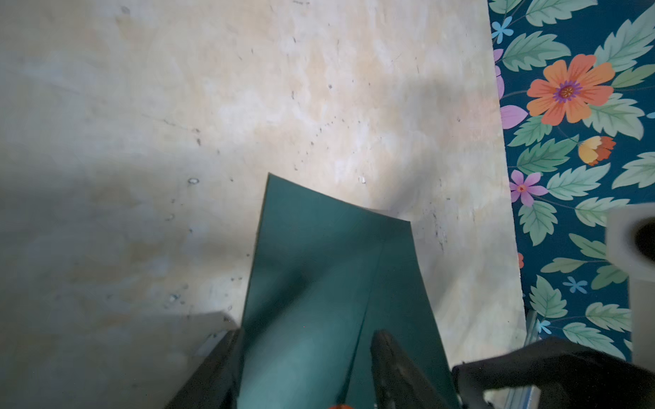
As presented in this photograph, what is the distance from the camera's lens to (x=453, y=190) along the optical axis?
0.811ft

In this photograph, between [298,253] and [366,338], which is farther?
[366,338]

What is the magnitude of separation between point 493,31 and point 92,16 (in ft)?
1.798

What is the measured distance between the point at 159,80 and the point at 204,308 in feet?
0.257

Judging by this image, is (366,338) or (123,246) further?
(366,338)

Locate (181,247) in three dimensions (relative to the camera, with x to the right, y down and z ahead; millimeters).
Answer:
(-53, 15, 81)

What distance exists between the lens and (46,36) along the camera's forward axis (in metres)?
0.062

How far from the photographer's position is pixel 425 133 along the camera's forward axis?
0.212 meters

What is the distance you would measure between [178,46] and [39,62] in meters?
0.039

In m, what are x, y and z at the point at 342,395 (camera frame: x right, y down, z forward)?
(0.007, 0.092, 0.121)

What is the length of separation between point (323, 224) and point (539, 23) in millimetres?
503

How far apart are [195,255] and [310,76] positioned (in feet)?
0.328

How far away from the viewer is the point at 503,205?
0.370 meters

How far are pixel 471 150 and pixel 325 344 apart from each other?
271 millimetres

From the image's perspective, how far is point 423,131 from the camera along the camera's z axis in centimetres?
21.1

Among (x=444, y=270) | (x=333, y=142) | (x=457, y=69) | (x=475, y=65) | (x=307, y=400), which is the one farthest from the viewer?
(x=475, y=65)

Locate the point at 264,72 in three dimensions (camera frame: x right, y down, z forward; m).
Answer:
(-0.030, -0.057, 0.108)

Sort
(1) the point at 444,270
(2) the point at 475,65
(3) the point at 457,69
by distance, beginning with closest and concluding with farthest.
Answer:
(1) the point at 444,270 → (3) the point at 457,69 → (2) the point at 475,65

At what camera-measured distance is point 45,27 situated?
6.2 centimetres

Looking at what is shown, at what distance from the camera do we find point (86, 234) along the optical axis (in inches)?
2.56

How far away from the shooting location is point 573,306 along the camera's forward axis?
1.468ft

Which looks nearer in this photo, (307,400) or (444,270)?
(307,400)

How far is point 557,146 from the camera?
0.417m
